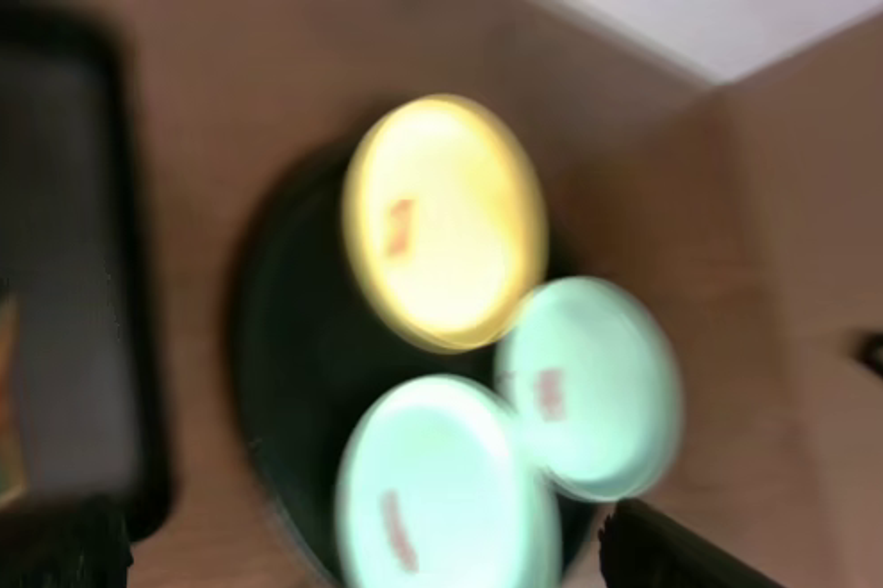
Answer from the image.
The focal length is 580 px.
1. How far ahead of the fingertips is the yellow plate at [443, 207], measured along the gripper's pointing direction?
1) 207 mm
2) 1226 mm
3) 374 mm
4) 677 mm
3
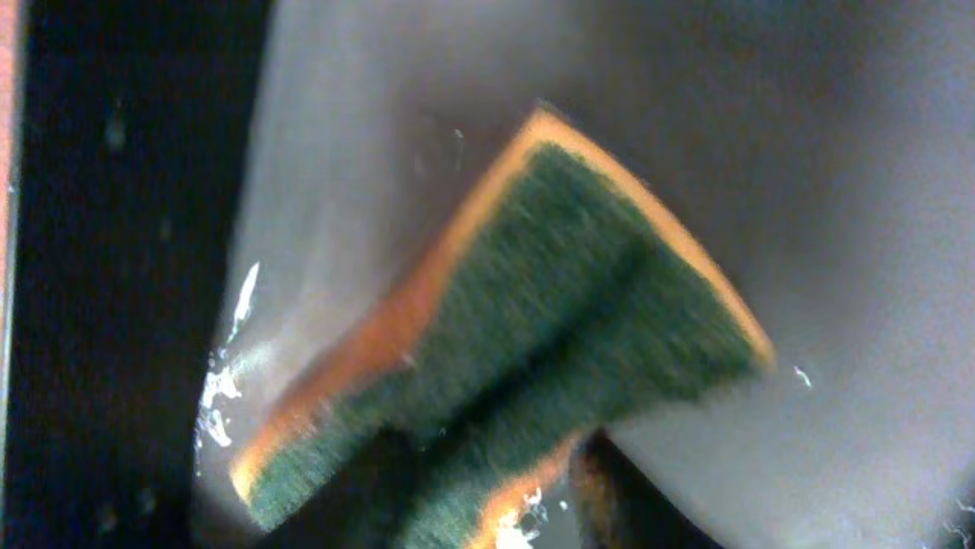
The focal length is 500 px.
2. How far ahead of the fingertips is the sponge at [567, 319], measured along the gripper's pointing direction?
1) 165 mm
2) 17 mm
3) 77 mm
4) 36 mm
2
